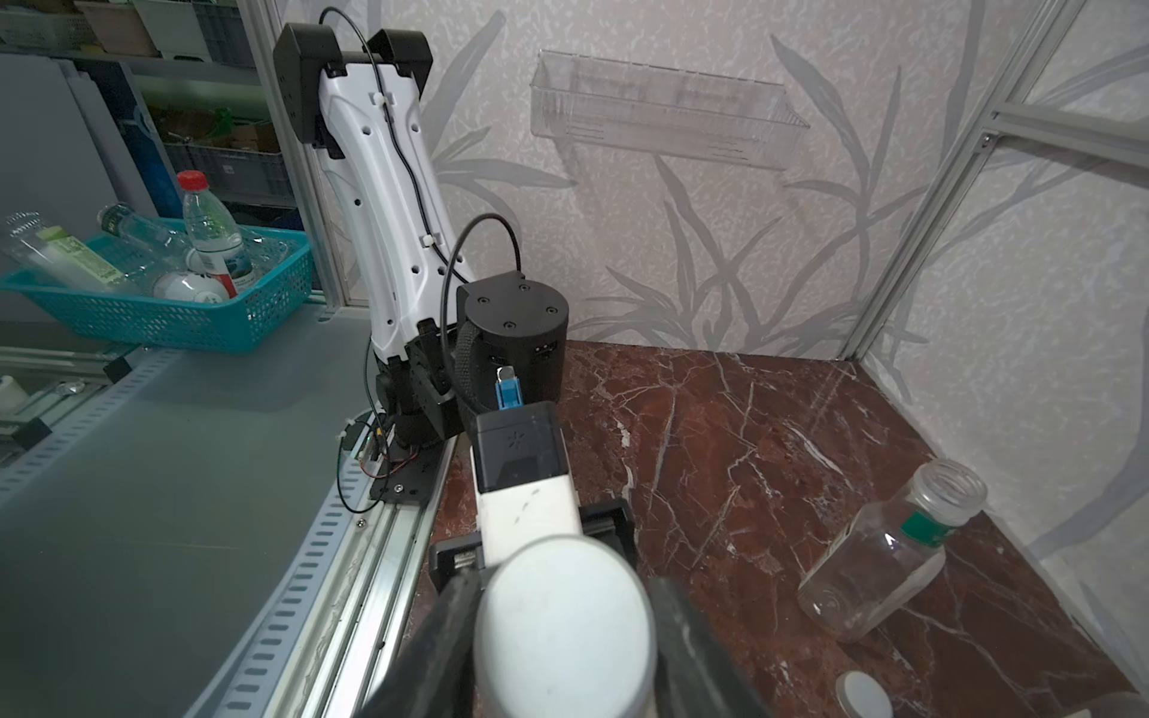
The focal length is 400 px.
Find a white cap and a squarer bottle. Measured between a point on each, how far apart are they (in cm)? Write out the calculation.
White cap: pixel (564, 624), depth ≈ 8.1 cm
Squarer bottle: pixel (883, 557), depth ≈ 33.8 cm
Offset across the image ≈ 28.9 cm
Depth offset = 33.8 - 8.1 = 25.7 cm
Straight-line distance = √(offset across the image² + depth offset²) = √(28.9² + 25.7²) = 38.7 cm
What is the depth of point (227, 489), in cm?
47.5
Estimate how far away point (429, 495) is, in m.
0.486
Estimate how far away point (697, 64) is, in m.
0.570
